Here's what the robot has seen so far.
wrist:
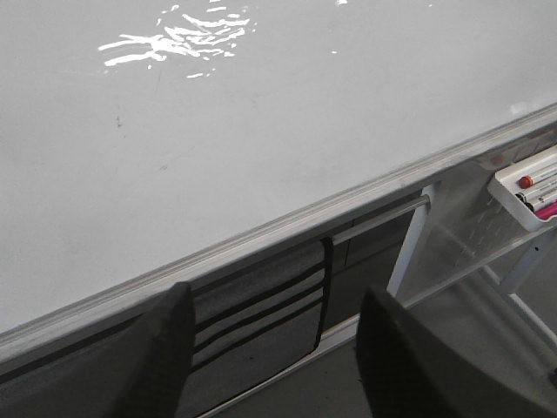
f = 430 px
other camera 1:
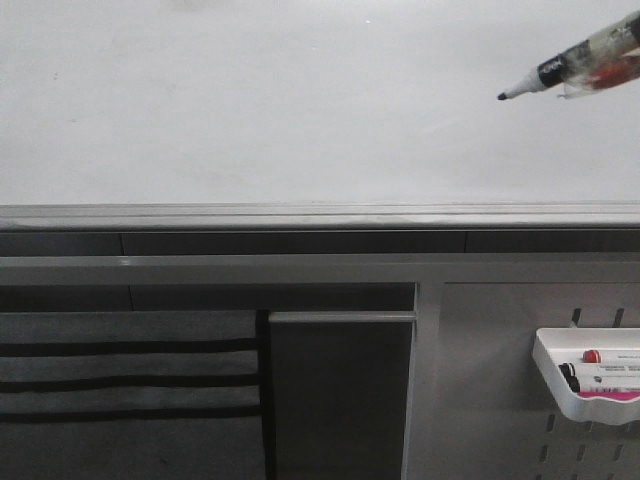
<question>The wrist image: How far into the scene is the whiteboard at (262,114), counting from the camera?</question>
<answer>The whiteboard at (262,114) sits about 31.4 cm away.</answer>
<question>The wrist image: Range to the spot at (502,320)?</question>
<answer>117.5 cm from the camera.</answer>
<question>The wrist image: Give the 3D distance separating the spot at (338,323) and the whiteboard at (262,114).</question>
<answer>Around 47.1 cm, point to point.</answer>
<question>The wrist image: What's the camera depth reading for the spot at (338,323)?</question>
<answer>That's 68.7 cm.</answer>
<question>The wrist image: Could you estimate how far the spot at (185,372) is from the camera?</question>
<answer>The spot at (185,372) sits about 10.4 cm away.</answer>
